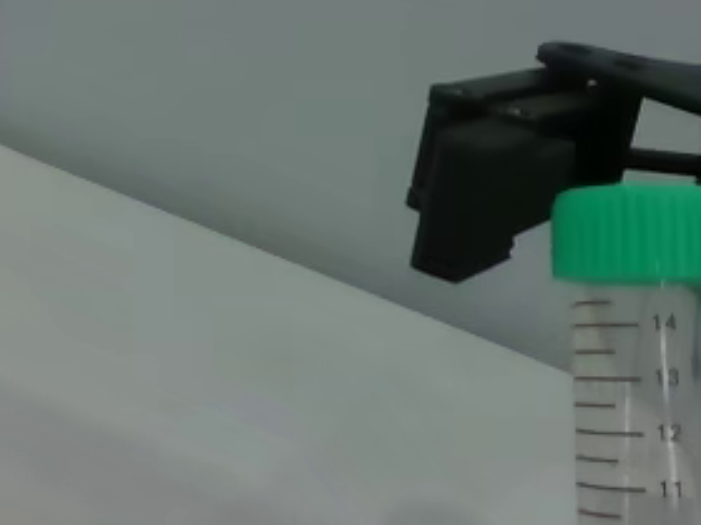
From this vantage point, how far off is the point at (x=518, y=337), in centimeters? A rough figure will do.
In this image, the depth of the point at (x=518, y=337) is roughly 81cm.
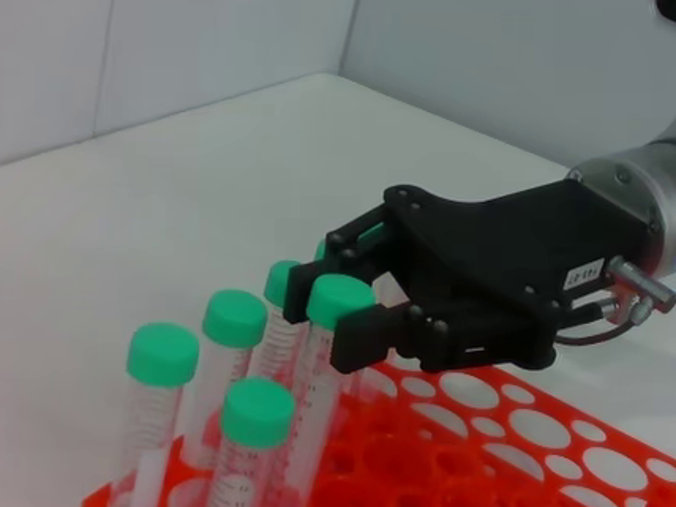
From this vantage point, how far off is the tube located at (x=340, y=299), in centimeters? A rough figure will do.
In this image, the depth of the tube located at (x=340, y=299) is roughly 30cm.
